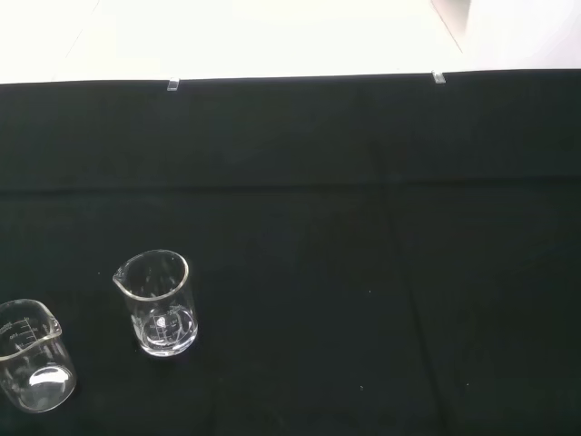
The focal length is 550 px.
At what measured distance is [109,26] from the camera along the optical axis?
1.21 m

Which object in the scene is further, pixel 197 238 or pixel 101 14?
pixel 101 14

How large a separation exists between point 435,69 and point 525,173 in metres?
0.35

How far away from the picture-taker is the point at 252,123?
3.132ft

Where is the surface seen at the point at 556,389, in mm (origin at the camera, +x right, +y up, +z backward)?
(267, -174, -569)

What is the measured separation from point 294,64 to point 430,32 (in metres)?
0.35

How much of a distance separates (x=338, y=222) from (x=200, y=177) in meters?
0.23

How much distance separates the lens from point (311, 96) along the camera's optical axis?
1031mm

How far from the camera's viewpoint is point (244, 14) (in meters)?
1.29

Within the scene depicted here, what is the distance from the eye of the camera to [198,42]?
1.18m

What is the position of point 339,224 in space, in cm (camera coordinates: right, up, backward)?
(6.4, -0.8, -75.7)

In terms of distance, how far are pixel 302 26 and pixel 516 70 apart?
0.47 metres

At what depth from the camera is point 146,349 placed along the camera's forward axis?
1.891ft

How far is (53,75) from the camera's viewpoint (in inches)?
41.93

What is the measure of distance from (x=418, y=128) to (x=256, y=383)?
561mm

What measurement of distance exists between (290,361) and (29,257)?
1.179 ft

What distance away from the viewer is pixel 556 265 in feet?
2.31

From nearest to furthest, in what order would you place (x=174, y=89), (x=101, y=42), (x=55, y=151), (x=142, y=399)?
1. (x=142, y=399)
2. (x=55, y=151)
3. (x=174, y=89)
4. (x=101, y=42)

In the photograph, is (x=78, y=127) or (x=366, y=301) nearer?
(x=366, y=301)

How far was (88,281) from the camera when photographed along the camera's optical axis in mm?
669

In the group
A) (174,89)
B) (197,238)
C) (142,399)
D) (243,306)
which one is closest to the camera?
(142,399)

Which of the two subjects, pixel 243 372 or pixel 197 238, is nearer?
pixel 243 372

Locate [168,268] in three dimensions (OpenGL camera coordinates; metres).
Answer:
(-0.130, -0.052, -0.580)
